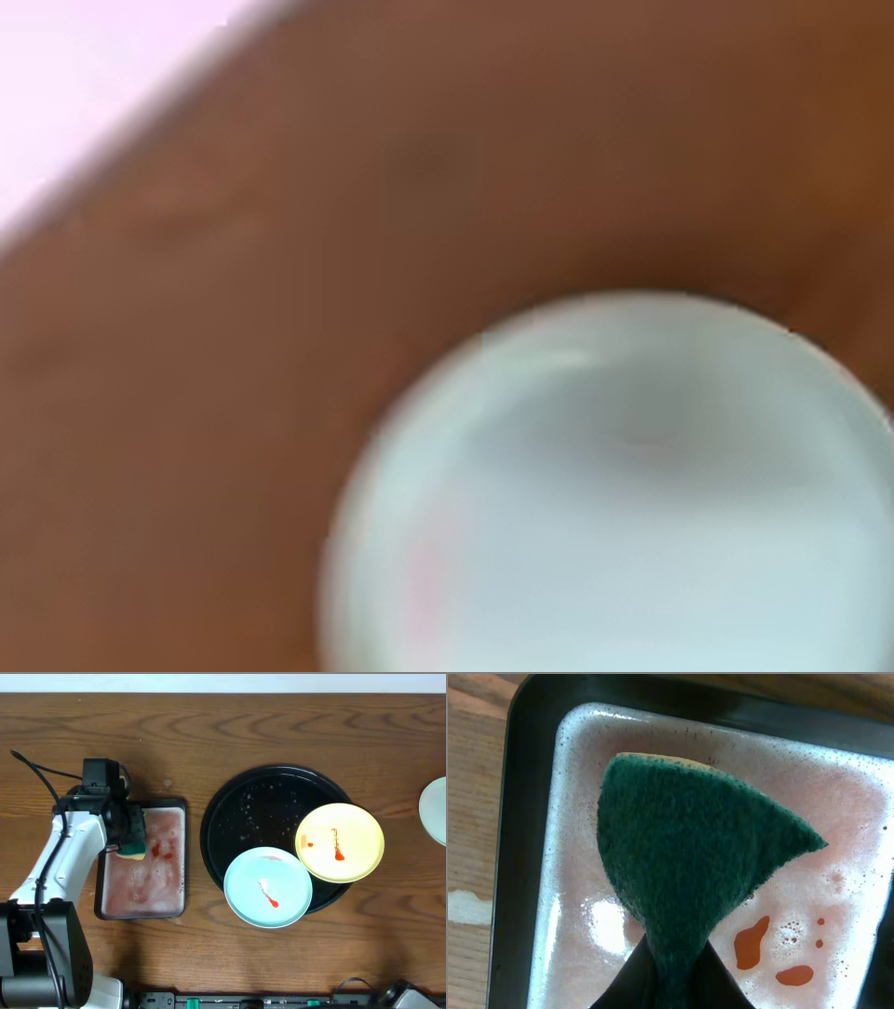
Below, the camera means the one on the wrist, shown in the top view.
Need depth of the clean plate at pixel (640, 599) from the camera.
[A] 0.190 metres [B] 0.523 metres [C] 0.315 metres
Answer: [C] 0.315 metres
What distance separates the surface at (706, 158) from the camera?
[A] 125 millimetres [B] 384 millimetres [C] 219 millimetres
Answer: [B] 384 millimetres
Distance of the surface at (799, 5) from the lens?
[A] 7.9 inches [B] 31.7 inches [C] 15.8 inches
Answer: [C] 15.8 inches
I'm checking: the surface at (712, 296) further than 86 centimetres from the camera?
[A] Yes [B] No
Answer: [B] No
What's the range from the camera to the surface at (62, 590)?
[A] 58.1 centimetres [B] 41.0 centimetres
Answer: [B] 41.0 centimetres
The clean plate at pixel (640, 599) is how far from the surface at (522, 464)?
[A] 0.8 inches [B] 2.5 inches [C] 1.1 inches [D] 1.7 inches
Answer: [B] 2.5 inches
